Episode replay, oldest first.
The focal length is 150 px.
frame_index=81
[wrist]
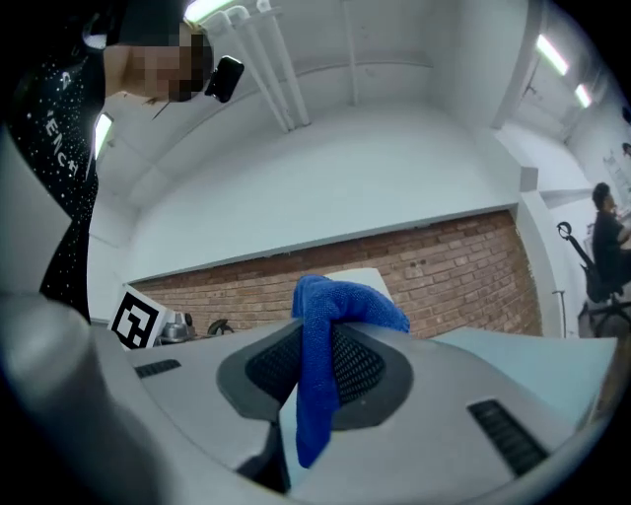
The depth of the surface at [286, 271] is one hundred one centimetres.
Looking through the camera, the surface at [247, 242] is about one hundred centimetres away.
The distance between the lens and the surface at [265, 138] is one hundred forty-seven centimetres.
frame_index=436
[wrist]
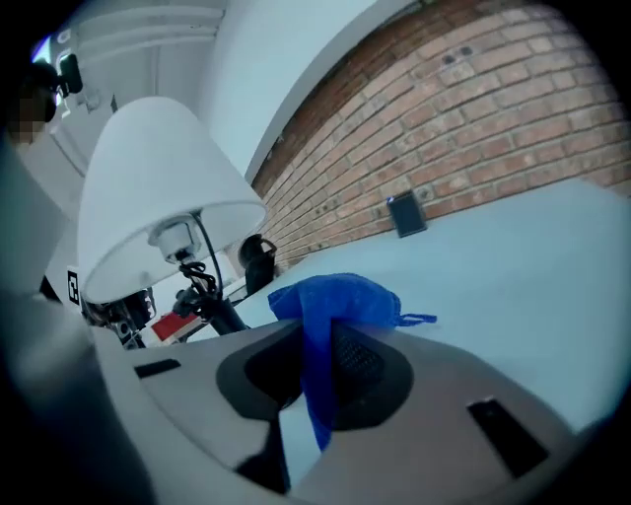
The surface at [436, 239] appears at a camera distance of thirty-two centimetres.
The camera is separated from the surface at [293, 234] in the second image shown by one hundred seven centimetres.
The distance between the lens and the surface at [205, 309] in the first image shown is one hundred seven centimetres.
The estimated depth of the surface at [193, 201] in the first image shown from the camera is one hundred forty-one centimetres.
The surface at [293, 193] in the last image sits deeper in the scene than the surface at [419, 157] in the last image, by forty-eight centimetres.
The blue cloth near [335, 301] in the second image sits ten centimetres from the camera.
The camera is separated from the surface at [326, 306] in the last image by ten centimetres.
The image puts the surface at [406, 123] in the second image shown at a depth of thirty-six centimetres.
